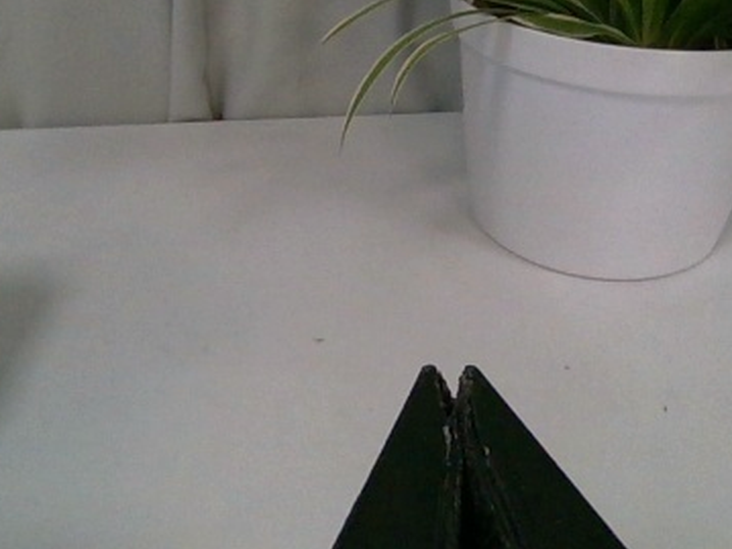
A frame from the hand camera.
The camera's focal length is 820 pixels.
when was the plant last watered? Can't tell from the photo when it was last watered.
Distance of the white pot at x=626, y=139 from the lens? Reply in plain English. The camera is 0.373 m from the white pot at x=626, y=139.
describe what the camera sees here A potted plant with long, narrow green leaves stands at the upper right of a mostly empty white surface, with pale fabric hanging behind. Two dark, pointed gripper fingers come in from the bottom edge with their tips nearly together. There's a soft shadow at the left edge and a few tiny specks on the surface.
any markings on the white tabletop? It's mostly plain, with a few tiny dark specks scattered on it.
